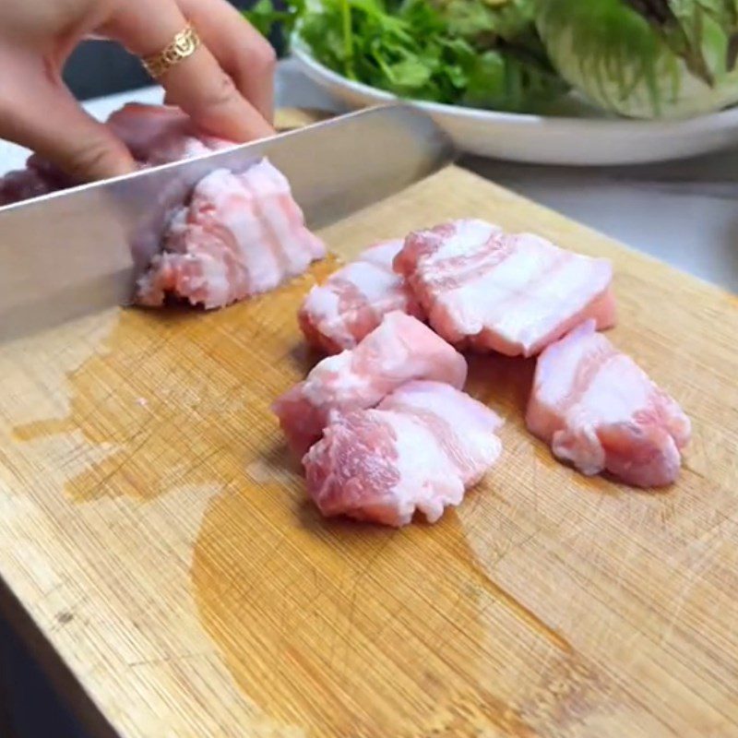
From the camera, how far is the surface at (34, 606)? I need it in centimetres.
roughly 39.0 cm

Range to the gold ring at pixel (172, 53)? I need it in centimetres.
roughly 51.0 cm

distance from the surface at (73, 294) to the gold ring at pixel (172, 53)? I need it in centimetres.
roughly 8.3 cm

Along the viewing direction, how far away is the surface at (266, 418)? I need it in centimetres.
roughly 45.1 cm

